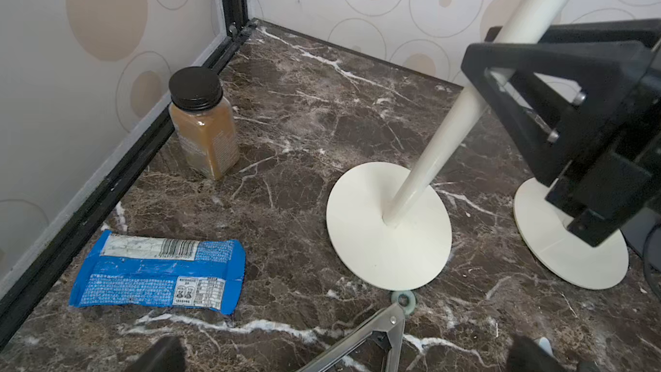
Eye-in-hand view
For a straight-on approach to the small brown jar near (201, 110), what lateral and vertical repositioning does the gripper need first (inches)?
4.9 inches to the left, 0.2 inches up
In which direction and by how much should the end effector translate sideways to align with the blue snack wrapper near (133, 270) (inches)?
7.1 inches to the left
find the forward offset of the blue snack wrapper near (133, 270) from the fingertips along the approach axis
In inches, please.
roughly 5.9 inches
How much does the wrist need to advance for the fingertips to be even with the small brown jar near (201, 110) (inches)?
roughly 8.4 inches
